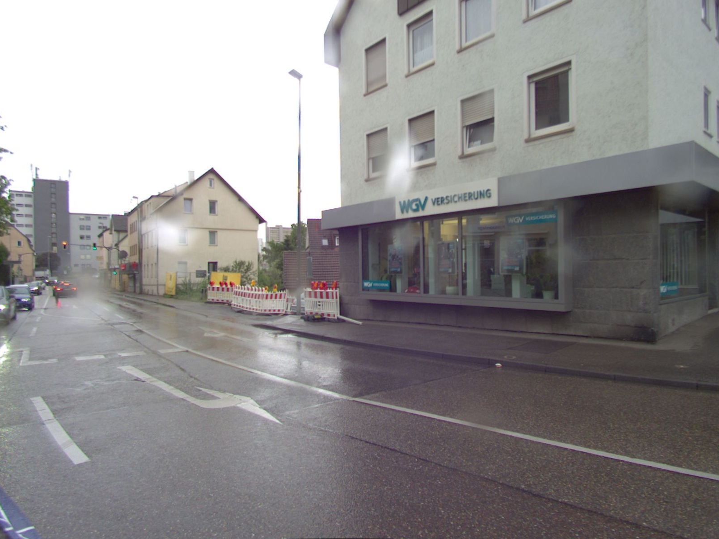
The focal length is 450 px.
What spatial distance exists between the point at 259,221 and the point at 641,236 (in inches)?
1560

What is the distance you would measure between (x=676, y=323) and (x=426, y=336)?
518 centimetres

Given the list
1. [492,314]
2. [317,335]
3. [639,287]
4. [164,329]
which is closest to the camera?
[639,287]

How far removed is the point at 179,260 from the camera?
40.5m

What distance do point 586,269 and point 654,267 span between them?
1.23 m

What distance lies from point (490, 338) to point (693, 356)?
3843 mm

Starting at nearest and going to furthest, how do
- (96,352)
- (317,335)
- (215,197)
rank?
1. (96,352)
2. (317,335)
3. (215,197)

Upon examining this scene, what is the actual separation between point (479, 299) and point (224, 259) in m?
35.6

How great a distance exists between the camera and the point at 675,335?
9135 millimetres

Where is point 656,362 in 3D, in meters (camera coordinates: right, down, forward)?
(4.94, 1.50, 7.65)

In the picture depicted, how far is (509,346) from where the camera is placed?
1008cm

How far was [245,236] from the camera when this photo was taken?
44.2 metres

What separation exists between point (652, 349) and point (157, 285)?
38.8 m

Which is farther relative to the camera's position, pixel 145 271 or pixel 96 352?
pixel 145 271

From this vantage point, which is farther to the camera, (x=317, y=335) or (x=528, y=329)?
(x=317, y=335)

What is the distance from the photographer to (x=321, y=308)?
15642 mm

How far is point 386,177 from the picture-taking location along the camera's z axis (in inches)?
557

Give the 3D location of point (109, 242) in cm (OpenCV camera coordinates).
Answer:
(-4337, -463, 7632)

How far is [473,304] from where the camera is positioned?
1136cm

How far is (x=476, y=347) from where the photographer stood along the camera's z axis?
9422 mm

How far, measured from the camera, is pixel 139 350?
10329mm

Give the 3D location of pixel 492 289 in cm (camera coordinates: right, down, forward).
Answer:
(366, 52, 1252)

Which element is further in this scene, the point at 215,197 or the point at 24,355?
the point at 215,197
